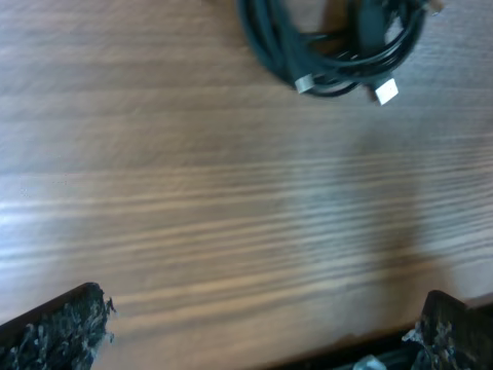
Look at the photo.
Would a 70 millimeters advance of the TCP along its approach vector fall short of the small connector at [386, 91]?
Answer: Yes
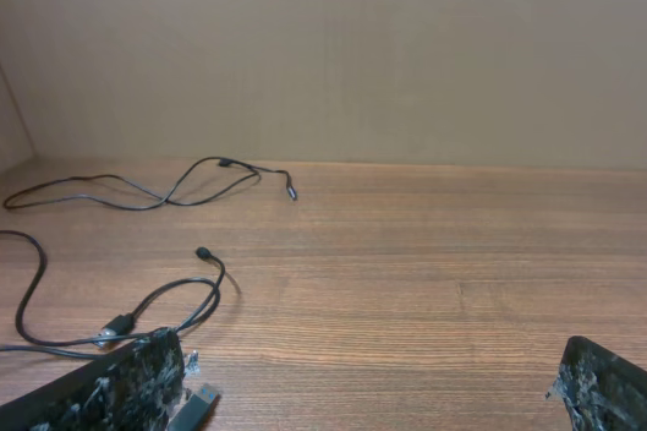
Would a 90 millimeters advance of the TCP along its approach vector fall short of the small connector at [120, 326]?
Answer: Yes
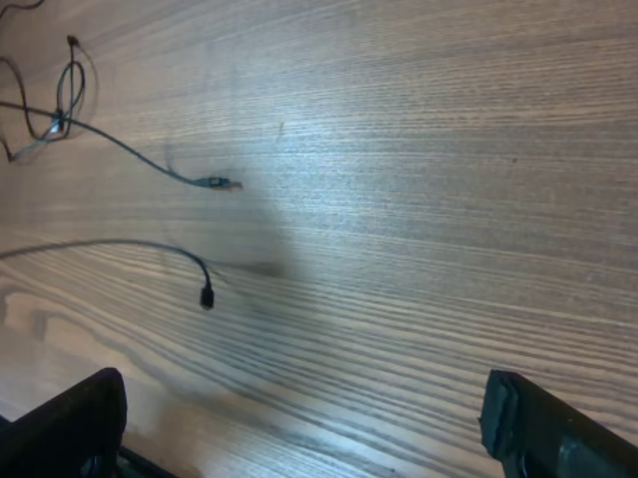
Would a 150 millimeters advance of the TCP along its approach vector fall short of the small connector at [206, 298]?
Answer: Yes
